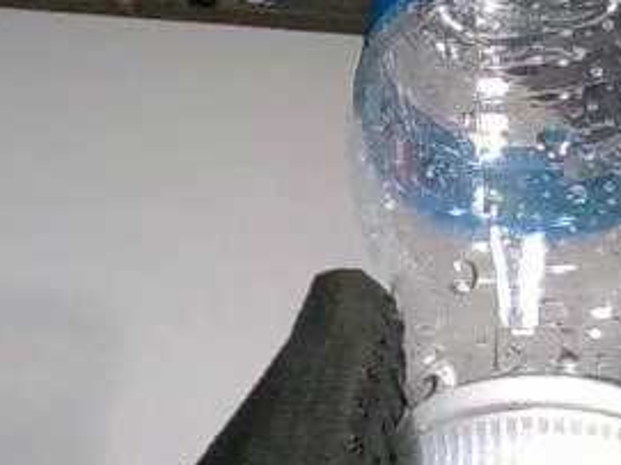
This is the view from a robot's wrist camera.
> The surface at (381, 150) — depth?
Roughly 11.4 centimeters.
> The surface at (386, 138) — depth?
Roughly 11.4 centimeters.
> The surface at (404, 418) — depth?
Roughly 8.7 centimeters.
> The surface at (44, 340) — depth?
Roughly 38.2 centimeters.
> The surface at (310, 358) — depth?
Roughly 8.1 centimeters.
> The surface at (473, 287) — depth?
Roughly 9.6 centimeters.
